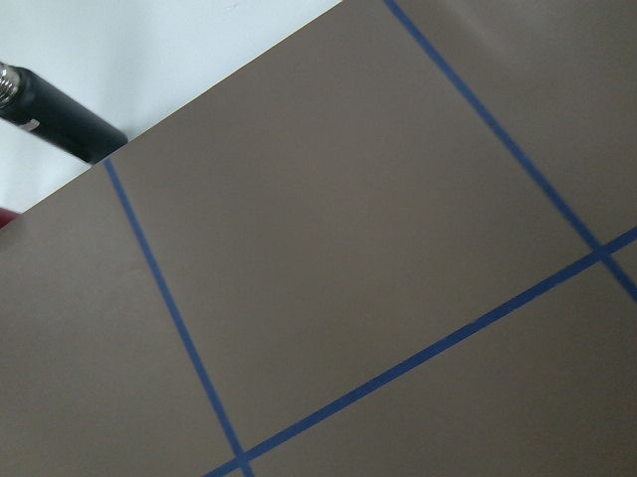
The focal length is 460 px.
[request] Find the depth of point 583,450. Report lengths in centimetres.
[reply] around 40 cm
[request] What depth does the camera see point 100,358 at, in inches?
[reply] around 21 in
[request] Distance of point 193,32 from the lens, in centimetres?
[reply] around 73 cm
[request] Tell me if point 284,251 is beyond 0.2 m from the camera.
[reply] yes
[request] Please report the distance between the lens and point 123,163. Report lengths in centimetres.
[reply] around 58 cm
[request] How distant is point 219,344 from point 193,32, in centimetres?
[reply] around 51 cm
